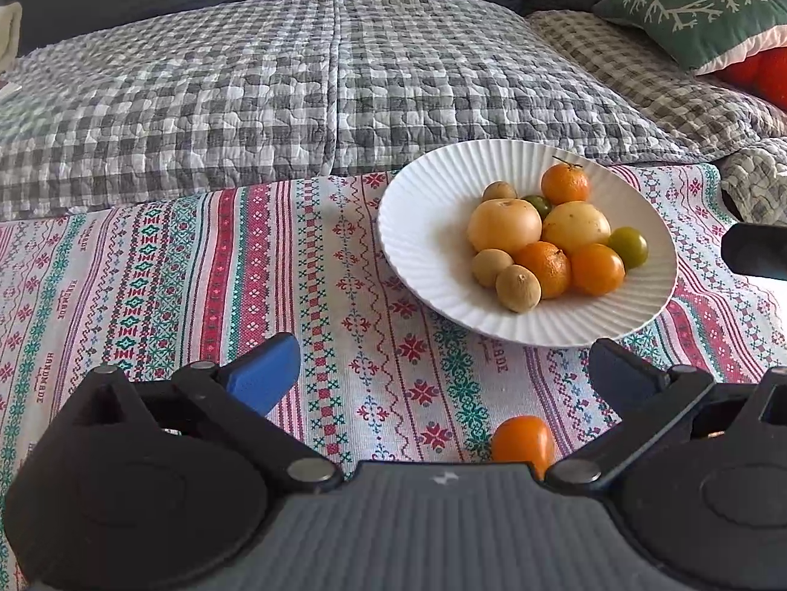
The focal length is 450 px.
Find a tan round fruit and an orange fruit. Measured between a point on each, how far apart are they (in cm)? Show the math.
Tan round fruit: pixel (503, 224), depth ≈ 29.9 cm
Orange fruit: pixel (543, 259), depth ≈ 27.8 cm
Gap across the image ≈ 3.2 cm
Depth gap = 29.9 - 27.8 = 2.1 cm
Straight-line distance = √(gap across the image² + depth gap²) = √(3.2² + 2.1²) = 3.8 cm
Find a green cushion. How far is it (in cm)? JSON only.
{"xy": [711, 14], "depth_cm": 47.4}
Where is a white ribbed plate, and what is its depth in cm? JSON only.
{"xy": [429, 202], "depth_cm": 33.4}
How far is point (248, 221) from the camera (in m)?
0.33
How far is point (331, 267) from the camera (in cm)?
30.0
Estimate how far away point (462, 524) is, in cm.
5.1
